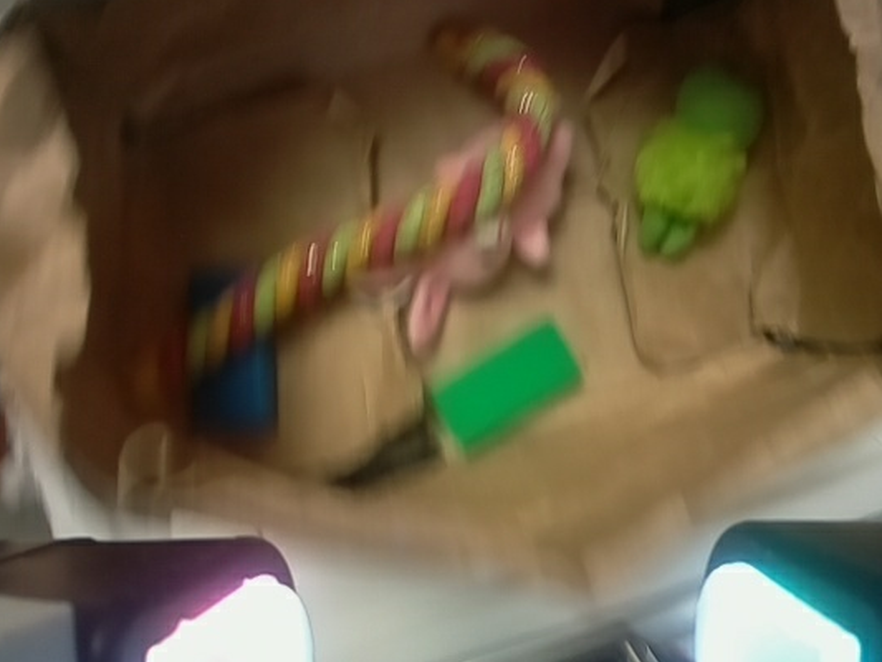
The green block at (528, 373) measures 3.1 cm across.
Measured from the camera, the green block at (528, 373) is 23.5 cm away.
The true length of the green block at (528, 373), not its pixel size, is 6.2 cm.
